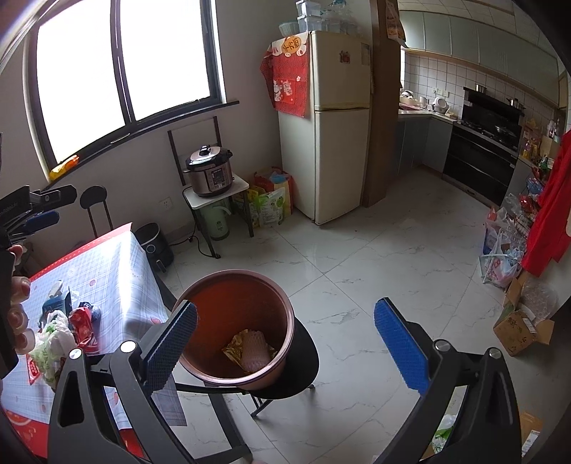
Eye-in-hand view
**What's the camera depth reading for the spot at (x=414, y=318)? I need it in meters. Answer in JSON.**
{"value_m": 1.04}

**What's the camera depth reading for the spot at (x=186, y=218)? I need it in meters. Answer in JSON.**
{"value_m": 1.66}

**What's the camera depth reading for the spot at (x=242, y=64)? I need it in meters. Answer in JSON.**
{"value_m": 1.20}

**What's the camera depth reading for the spot at (x=223, y=65)? I need it in meters. Answer in JSON.**
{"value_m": 1.14}

**What's the camera depth reading for the spot at (x=267, y=181)? I need it in meters. Answer in JSON.**
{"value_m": 1.67}

